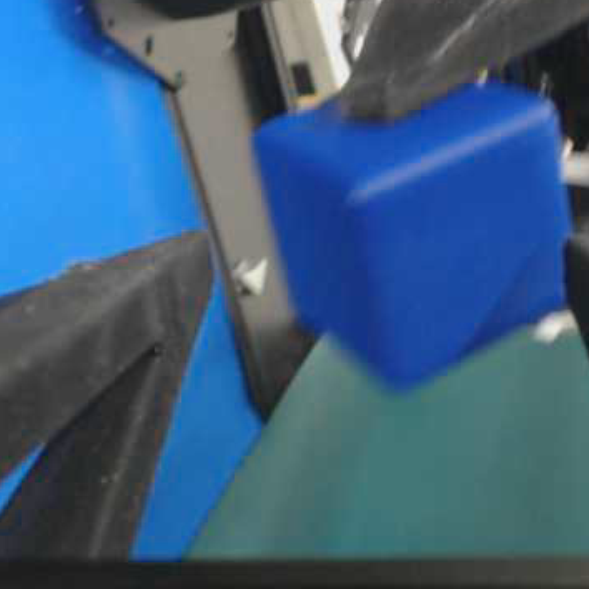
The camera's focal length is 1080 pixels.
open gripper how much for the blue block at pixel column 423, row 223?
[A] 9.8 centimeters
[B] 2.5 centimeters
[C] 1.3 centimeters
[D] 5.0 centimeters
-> [D]
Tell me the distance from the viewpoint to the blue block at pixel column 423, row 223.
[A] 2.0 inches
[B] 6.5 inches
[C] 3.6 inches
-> [B]
